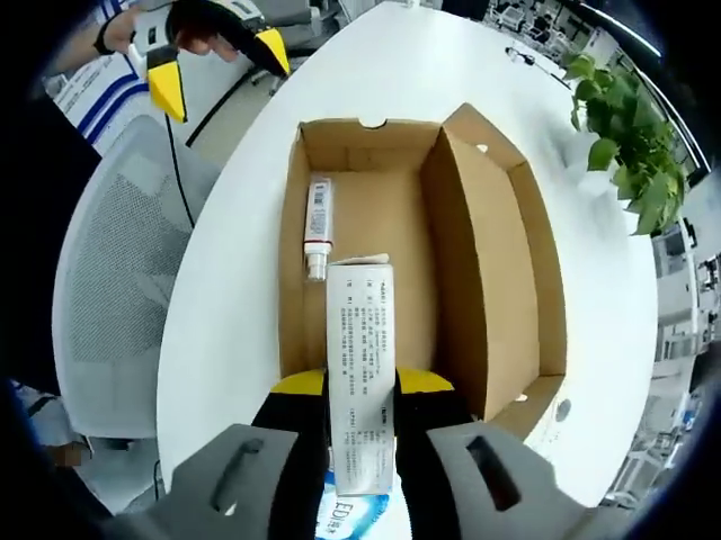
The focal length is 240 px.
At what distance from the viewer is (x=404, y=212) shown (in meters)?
0.278

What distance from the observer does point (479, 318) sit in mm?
173

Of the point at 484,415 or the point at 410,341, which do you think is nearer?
the point at 484,415

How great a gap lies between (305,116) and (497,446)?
0.426 metres

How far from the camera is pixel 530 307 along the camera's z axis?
222mm

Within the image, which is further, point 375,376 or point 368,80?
point 368,80

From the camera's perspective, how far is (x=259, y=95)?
136.2 cm

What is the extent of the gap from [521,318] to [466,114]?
224 mm

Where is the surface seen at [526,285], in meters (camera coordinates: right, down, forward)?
(0.191, 0.023, 0.227)

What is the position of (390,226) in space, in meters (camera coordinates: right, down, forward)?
(0.033, -0.045, 0.272)

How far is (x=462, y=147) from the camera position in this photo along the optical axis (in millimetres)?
219

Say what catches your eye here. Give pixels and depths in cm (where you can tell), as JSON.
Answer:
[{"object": "grey mesh chair", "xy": [107, 293]}, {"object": "tube", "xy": [317, 225], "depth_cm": 23.8}, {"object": "shoe box", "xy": [451, 259], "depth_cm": 22.7}, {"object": "white carton", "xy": [361, 371], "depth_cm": 8.8}, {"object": "blue packet", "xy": [344, 520]}, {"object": "plant", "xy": [625, 124]}]

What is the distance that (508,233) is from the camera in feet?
0.744

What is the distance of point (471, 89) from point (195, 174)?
560 millimetres

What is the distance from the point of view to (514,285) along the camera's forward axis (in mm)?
206

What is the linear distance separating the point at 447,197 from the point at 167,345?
0.391 metres

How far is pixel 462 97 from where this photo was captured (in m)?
0.362

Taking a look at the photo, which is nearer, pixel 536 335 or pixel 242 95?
pixel 536 335
